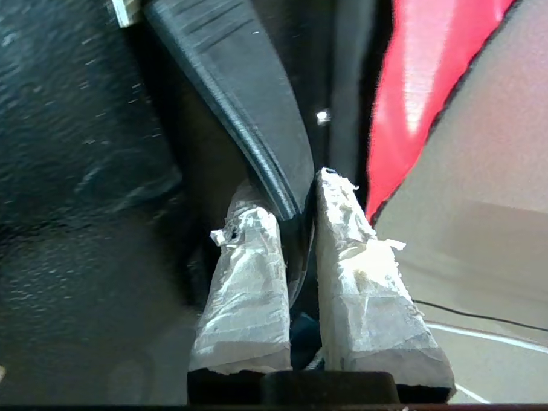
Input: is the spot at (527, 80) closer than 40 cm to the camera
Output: yes
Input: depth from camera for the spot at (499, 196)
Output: 38.6 cm
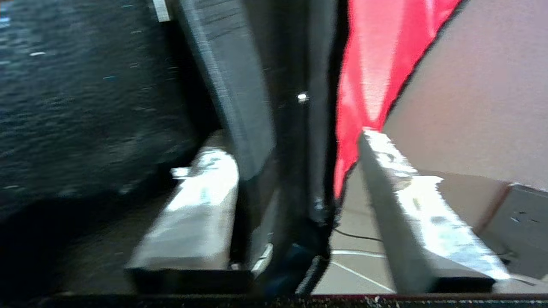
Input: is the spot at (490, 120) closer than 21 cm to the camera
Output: no
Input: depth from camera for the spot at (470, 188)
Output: 39.0 cm
